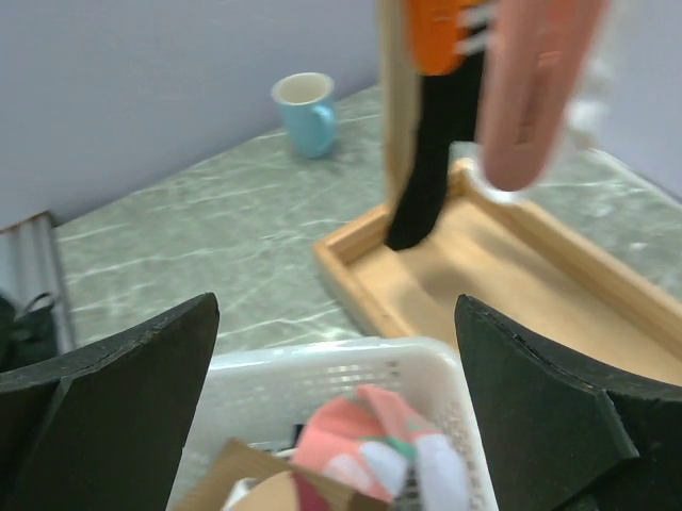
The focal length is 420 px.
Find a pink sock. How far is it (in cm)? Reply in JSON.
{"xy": [367, 438], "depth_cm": 33.0}
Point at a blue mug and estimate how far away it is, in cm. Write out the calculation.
Position in the image: (309, 111)
Endpoints: (301, 72), (306, 157)
Size in the image = √((306 − 301)² + (157 − 72)²) = 85 px
True size ≈ 12.2 cm
Distance from the camera = focal length × true size / size in the image = 420 × 12.2 / 85 = 60.3 cm
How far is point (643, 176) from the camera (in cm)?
55.9
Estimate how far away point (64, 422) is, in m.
0.07
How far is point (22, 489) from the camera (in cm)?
6.6
